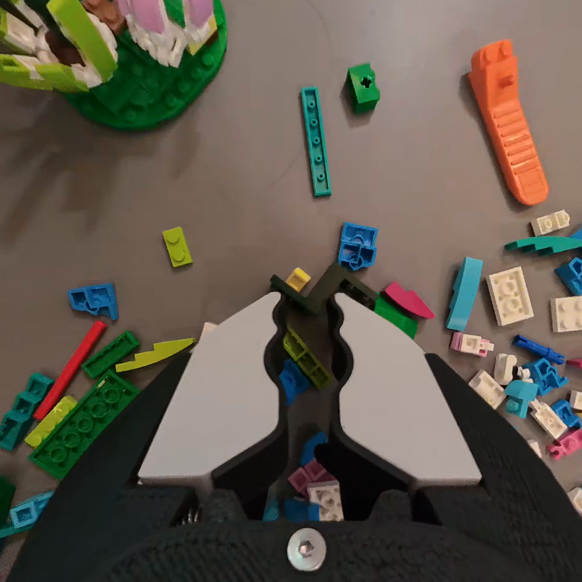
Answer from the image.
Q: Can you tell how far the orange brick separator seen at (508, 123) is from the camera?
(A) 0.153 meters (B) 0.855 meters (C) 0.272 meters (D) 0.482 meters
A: A
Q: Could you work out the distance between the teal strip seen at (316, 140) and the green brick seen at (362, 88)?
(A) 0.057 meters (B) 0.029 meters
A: B
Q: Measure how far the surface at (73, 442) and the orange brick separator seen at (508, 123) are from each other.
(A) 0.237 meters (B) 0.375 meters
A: A
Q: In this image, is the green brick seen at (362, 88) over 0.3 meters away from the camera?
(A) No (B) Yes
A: A
